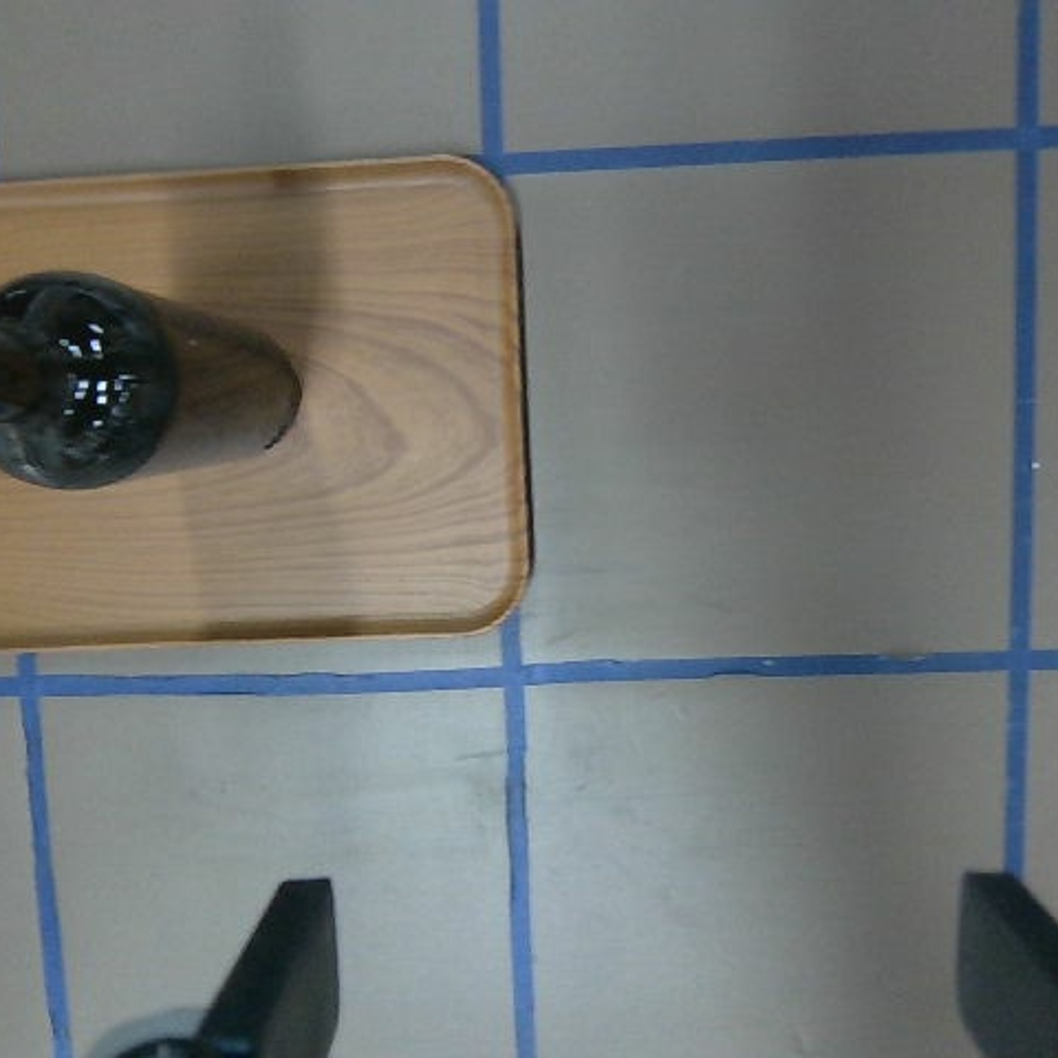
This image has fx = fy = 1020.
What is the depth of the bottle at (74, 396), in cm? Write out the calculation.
True span ~ 6.7 cm
Edges: (74, 274), (74, 488)
Span in pixels = 488 - 274 = 214 px
Depth = focal length * true span / span in pixels = 1020 * 6.7 / 214 = 31.9 cm
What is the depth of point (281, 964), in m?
0.122
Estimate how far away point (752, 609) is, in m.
0.488
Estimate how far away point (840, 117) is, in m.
0.462
